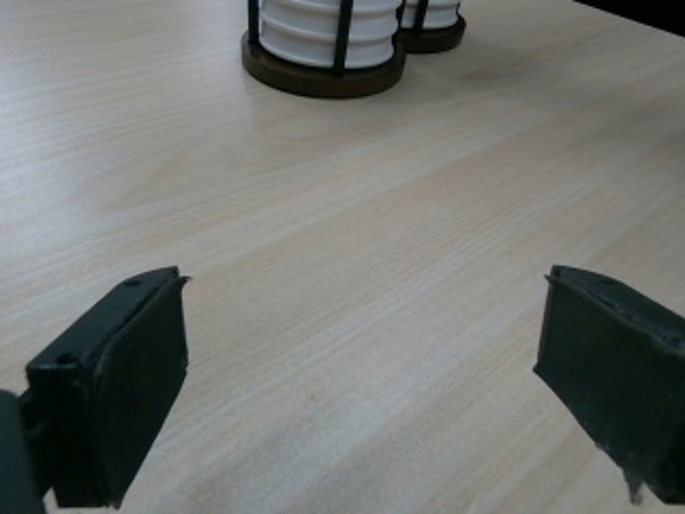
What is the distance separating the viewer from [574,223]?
21.3 cm

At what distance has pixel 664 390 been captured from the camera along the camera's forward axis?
2.62 inches

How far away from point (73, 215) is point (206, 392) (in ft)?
0.325

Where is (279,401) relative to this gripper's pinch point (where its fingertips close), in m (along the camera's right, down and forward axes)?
(-0.024, 0.034, 0.021)

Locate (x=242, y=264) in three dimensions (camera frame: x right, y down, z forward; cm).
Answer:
(-3.7, 0.3, 17.1)

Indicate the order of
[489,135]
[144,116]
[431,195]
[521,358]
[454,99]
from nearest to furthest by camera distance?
[521,358], [431,195], [144,116], [489,135], [454,99]

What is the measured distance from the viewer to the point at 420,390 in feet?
0.468

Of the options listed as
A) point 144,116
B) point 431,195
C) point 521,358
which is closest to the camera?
point 521,358

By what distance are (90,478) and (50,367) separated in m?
0.017

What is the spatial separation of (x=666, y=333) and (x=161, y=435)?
116 millimetres

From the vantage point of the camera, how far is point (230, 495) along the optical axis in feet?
0.376

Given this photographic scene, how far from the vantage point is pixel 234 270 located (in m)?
0.168

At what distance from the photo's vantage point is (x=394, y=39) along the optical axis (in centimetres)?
29.9

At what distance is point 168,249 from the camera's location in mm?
173

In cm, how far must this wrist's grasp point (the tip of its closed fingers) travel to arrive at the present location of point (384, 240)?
7.8

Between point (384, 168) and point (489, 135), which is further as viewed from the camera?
point (489, 135)

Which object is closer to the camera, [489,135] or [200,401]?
[200,401]

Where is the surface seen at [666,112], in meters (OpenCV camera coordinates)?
(0.214, -0.096, 0.312)

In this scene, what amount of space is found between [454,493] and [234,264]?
0.103 metres

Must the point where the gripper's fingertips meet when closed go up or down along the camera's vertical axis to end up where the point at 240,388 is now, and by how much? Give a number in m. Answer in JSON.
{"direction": "down", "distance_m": 0.031}

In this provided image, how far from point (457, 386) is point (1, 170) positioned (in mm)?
205

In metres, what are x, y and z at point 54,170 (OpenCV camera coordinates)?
(-0.126, -0.038, 0.199)

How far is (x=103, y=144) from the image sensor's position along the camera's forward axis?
0.708 feet

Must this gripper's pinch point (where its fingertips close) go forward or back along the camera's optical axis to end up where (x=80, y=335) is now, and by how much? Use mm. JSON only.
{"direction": "back", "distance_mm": 47}

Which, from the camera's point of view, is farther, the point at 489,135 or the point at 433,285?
the point at 489,135

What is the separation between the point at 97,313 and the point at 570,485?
4.98 inches

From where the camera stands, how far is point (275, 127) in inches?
9.57
